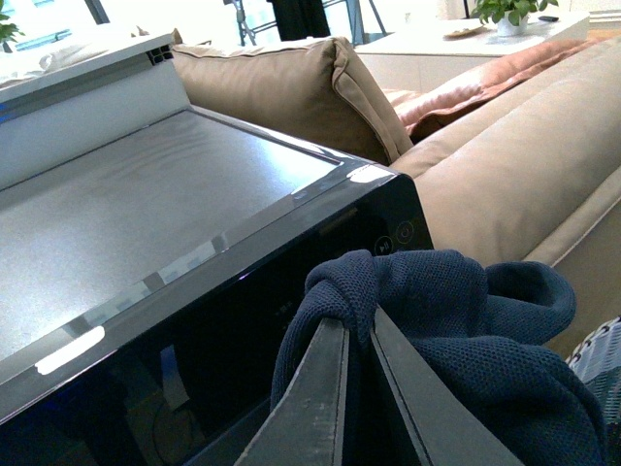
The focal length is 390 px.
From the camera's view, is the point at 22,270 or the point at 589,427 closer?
the point at 589,427

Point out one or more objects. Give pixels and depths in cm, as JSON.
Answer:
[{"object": "clothes", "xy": [456, 320], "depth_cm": 11.3}, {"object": "beige sofa", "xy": [505, 175], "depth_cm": 50.7}]

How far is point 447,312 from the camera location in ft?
0.371

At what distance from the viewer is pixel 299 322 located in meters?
0.089

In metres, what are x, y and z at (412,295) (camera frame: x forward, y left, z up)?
(0.110, -0.029, -0.016)

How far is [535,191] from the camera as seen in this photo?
1.639ft

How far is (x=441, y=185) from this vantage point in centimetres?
51.3

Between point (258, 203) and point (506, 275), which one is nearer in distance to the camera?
point (506, 275)

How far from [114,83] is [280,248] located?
1.747 feet

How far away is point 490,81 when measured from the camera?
3.141ft

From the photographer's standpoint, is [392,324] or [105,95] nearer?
[392,324]

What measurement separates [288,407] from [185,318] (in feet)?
0.608

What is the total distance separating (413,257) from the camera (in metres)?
0.116

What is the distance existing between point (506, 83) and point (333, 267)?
3.192 feet

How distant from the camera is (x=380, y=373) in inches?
2.97

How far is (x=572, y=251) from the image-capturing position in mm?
507

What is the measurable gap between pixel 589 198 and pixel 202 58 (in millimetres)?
873

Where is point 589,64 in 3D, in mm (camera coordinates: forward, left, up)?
(716, -521, 325)
